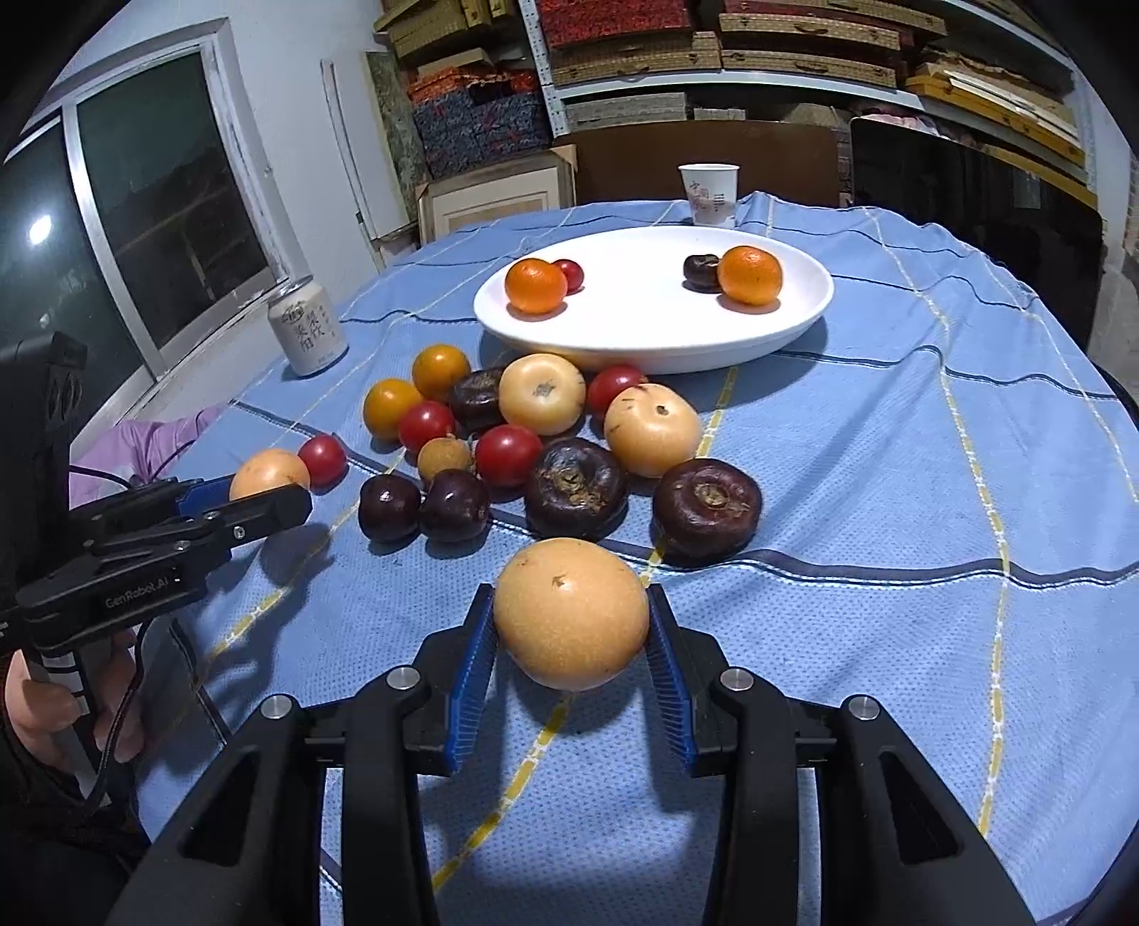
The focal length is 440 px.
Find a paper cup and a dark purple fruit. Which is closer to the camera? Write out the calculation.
Paper cup: at (710, 184), depth ≈ 40.5 cm
Dark purple fruit: at (575, 484), depth ≈ 17.4 cm
Depths: 17.4 < 40.5
Closer to the camera: dark purple fruit
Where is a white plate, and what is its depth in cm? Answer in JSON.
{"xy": [634, 310], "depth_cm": 29.7}
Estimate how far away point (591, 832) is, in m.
0.096
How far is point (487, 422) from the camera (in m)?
0.231
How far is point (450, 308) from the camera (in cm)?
39.3
